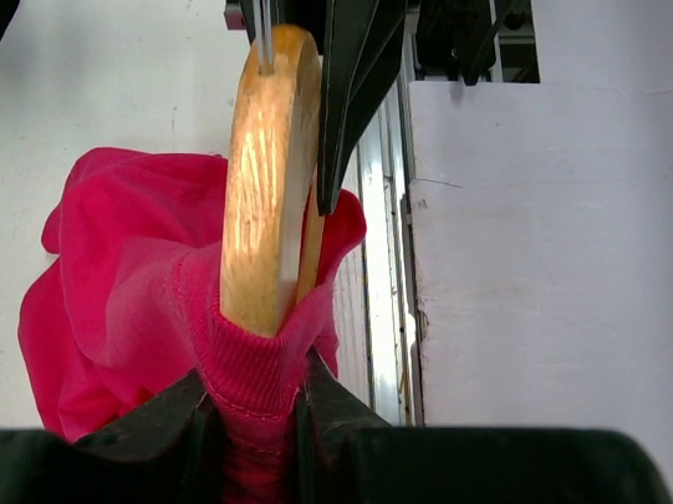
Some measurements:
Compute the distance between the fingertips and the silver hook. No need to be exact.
From the fingertips, the distance to the silver hook comes to 9cm.
